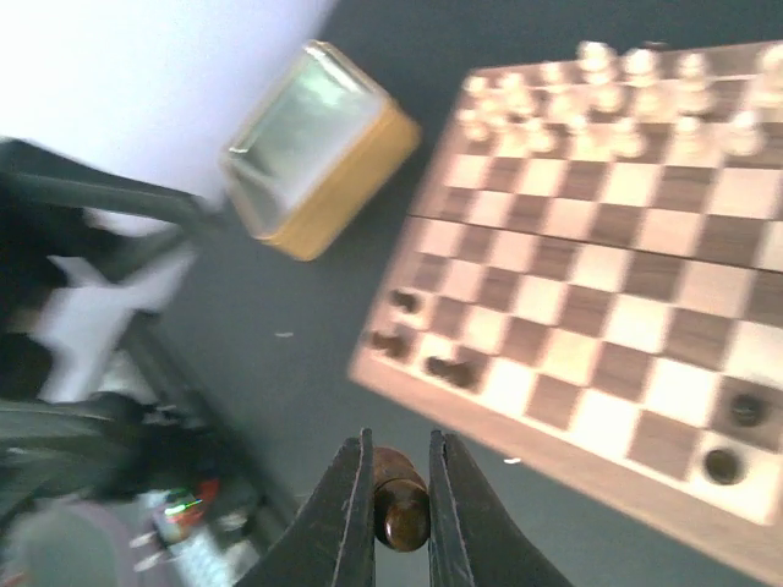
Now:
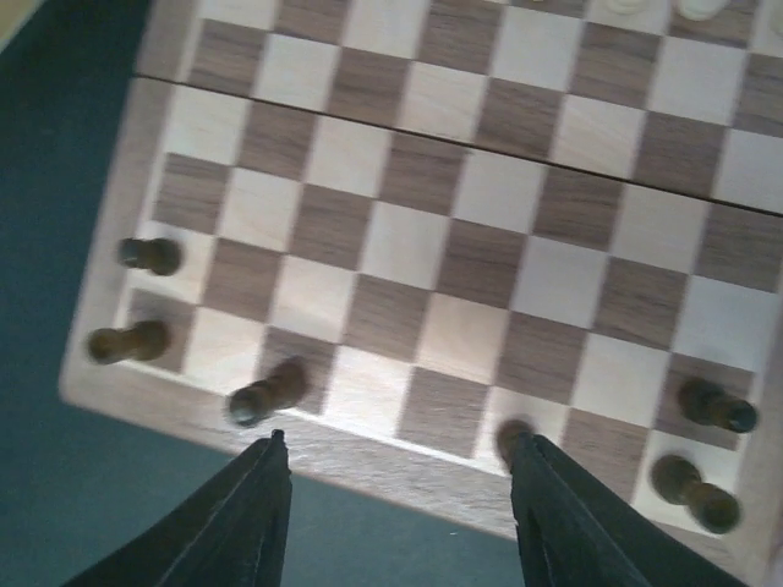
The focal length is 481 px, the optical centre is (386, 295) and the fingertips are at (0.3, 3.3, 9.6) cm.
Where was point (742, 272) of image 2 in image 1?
[779, 317]
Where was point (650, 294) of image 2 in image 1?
[703, 332]
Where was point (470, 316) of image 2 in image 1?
[576, 342]
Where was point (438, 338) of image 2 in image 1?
[555, 355]
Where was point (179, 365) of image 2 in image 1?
[409, 362]
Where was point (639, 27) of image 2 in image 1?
[699, 164]
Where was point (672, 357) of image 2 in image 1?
[721, 377]
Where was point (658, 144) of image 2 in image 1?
[714, 234]
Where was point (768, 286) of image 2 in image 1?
out of view
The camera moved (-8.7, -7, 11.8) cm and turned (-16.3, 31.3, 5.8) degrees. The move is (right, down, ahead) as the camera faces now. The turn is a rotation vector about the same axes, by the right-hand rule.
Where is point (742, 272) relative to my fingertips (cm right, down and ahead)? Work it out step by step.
Same point in image 1: (779, 317)
Lens distortion: small
With the camera's turn undone = (779, 317) rotated by (16.3, -31.3, -5.8) degrees = (452, 165)
Parallax in x = 452 − 742 = -290 px
Pixels from centre = 452 − 386 = 66 px
Depth = (focal length × move right − pixels from centre × move ahead) ÷ parallax = (481 × (-8.7) − 66 × 11.8) ÷ (-290) = (-4184.7 − 778.8) ÷ (-290) = -4963.5 ÷ (-290) = 17.1 cm
Right of the camera = (x − centre x) × depth ÷ focal length = (742 − 386) × 17.1 ÷ 481 = 12.7 cm
Down from the camera = (y − centre y) × depth ÷ focal length = (272 − 295) × 17.1 ÷ 481 = -0.8 cm
Offset = (right, down, depth) − fingertips = (12.7, -0.8, 17.1) − (0.3, 3.3, 9.6) = (12.4, -4.1, 7.5) cm
Is that point where the fingertips would close? no
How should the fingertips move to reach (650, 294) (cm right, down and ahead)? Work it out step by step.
Same point in image 1: (703, 332)
Lens distortion: small
With the camera's turn undone = (703, 332) rotated by (16.3, -31.3, -5.8) degrees = (401, 180)
Parallax in x = 401 − 650 = -249 px
Pixels from centre = 401 − 386 = 15 px
Depth = (focal length × move right − pixels from centre × move ahead) ÷ parallax = (481 × (-8.7) − 15 × 11.8) ÷ (-249) = (-4184.7 − 177) ÷ (-249) = -4361.7 ÷ (-249) = 17.5 cm
Right of the camera = (x − centre x) × depth ÷ focal length = (650 − 386) × 17.5 ÷ 481 = 9.6 cm
Down from the camera = (y − centre y) × depth ÷ focal length = (294 − 295) × 17.5 ÷ 481 = 0.0 cm
Offset = (right, down, depth) − fingertips = (9.6, 0.0, 17.5) − (0.3, 3.3, 9.6) = (9.3, -3.3, 7.9) cm
Is that point where the fingertips would close? no
